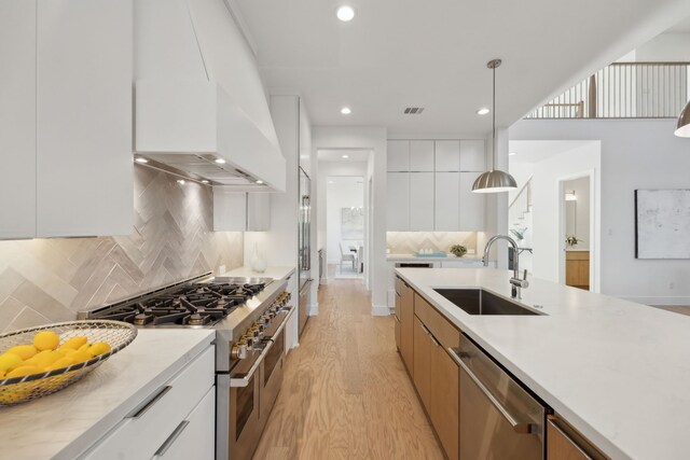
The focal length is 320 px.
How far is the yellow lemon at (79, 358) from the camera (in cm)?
85.8
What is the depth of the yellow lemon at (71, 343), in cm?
92.4
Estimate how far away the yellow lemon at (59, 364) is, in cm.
82.3
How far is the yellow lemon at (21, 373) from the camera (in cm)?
76.7
